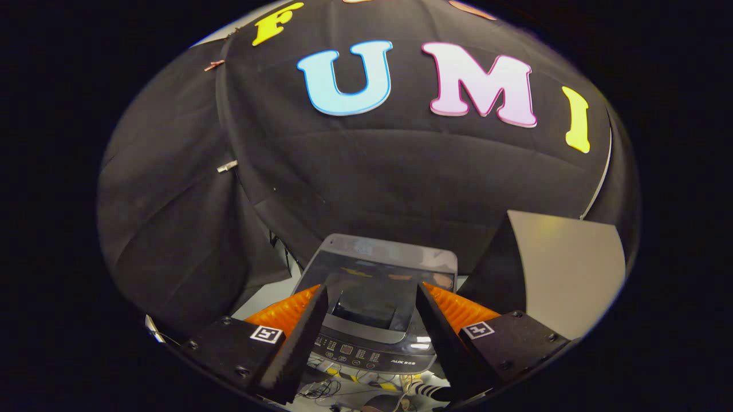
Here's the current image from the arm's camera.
Of point (430, 114) and point (475, 240), which is a longer way from the camera? point (475, 240)
Compute the depth of point (447, 241) in camera coordinates. I need it in cm. 79.9 cm
Which is at a greater distance from the camera, point (307, 133) or point (278, 232)? point (278, 232)
How far is point (256, 158) from where the picture was taken? I need it in cm. 73.0 cm
Estimate, in the real 3D scene, the distance from point (430, 114) to point (475, 240). I need it in cm. 62.4 cm
